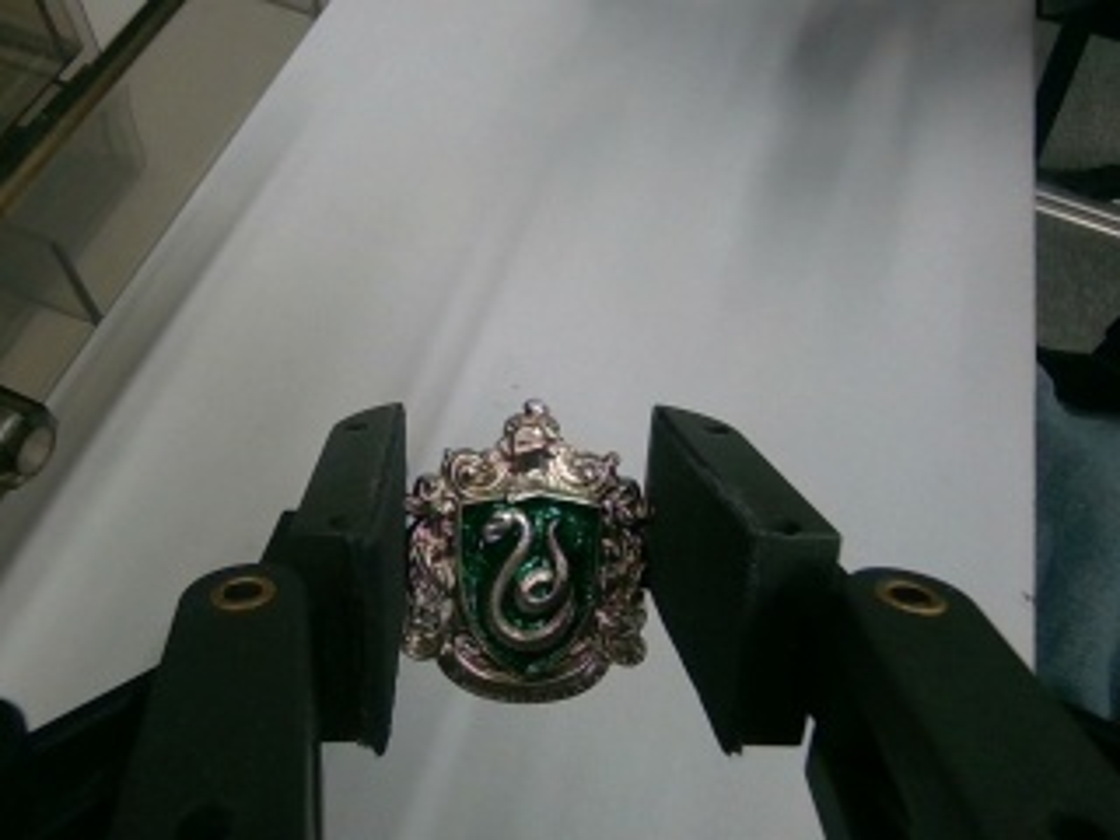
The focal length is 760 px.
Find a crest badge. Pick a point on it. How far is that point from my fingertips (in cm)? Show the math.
Where the fingertips would meet: at (527, 470), depth ~ 11.4 cm
Crest badge: at (526, 617), depth ~ 8.4 cm
Ahead = object depth - fingertip depth = 8.4 - 11.4 = -3.0 cm
Right of the fingertips ~ -0.2 cm
Down from the fingertips ~ 1.4 cm
Distance = sqrt(ahead**2 + right**2 + down**2) = sqrt((-3.0)**2 + (-0.2)**2 + 1.4**2) = 3.3 cm
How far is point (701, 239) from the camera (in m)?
0.22
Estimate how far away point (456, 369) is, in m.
0.19
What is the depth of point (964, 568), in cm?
18.1
